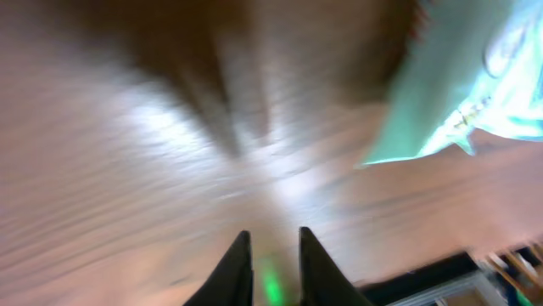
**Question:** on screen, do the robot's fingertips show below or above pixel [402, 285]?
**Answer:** above

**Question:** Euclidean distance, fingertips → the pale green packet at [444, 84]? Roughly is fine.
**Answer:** 9 centimeters

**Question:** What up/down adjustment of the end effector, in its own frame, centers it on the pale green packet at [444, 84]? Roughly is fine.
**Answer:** up 5 centimeters

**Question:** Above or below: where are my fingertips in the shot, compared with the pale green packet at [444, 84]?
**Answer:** below

